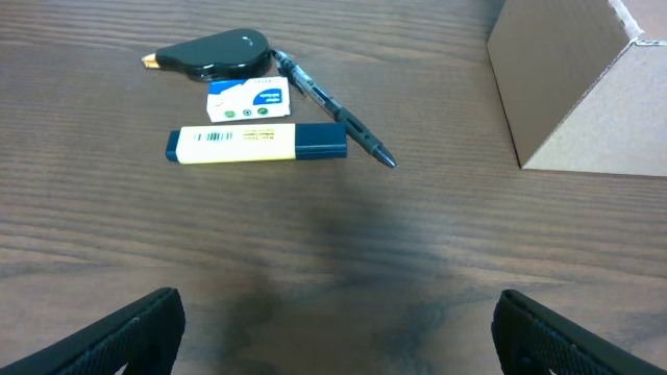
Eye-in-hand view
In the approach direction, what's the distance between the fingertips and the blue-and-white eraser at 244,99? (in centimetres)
17
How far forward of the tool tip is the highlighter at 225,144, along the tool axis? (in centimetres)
13
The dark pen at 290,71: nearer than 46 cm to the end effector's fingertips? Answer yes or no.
Yes
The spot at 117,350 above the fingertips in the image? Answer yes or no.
No
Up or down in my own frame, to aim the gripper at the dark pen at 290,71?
up
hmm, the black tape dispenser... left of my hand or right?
left
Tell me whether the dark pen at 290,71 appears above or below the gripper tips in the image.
Above
